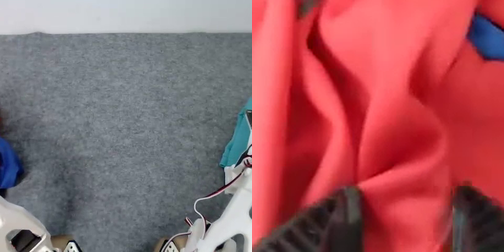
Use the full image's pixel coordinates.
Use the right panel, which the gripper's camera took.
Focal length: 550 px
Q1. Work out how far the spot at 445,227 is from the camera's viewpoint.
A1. 0.126 meters

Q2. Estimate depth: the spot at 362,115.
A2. 0.120 meters

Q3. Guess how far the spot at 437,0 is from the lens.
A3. 0.117 meters

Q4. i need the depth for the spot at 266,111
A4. 0.112 meters

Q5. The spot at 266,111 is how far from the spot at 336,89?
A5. 0.017 meters

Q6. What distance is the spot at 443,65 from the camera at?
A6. 0.117 meters

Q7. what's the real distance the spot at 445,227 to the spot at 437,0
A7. 0.051 meters

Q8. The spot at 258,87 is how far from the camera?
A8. 0.114 meters

